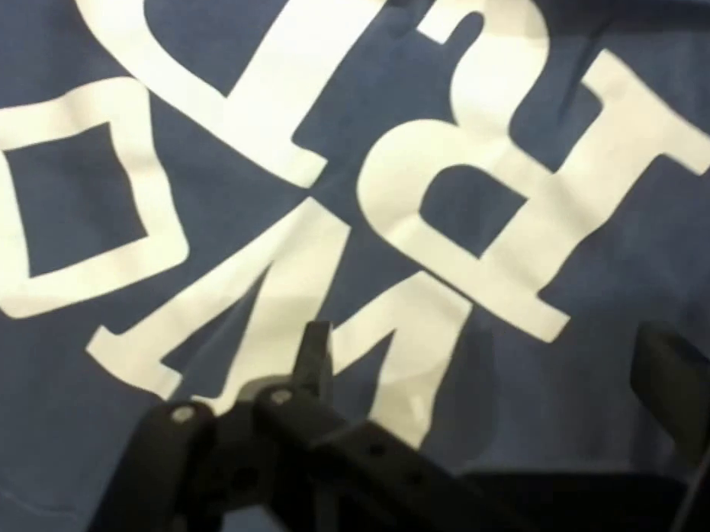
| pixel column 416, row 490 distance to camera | 8.2 cm. |
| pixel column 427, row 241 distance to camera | 22.2 cm. |
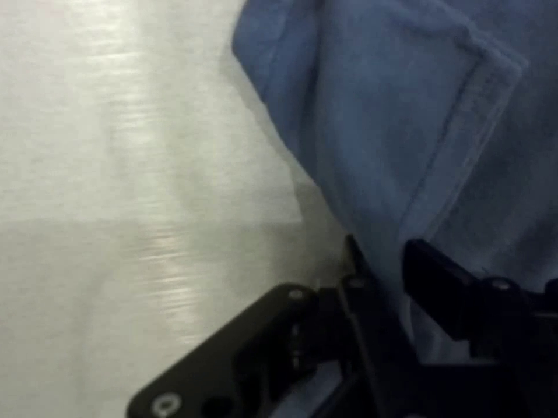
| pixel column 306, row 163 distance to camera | 15.9 cm. |
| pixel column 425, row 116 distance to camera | 15.1 cm. |
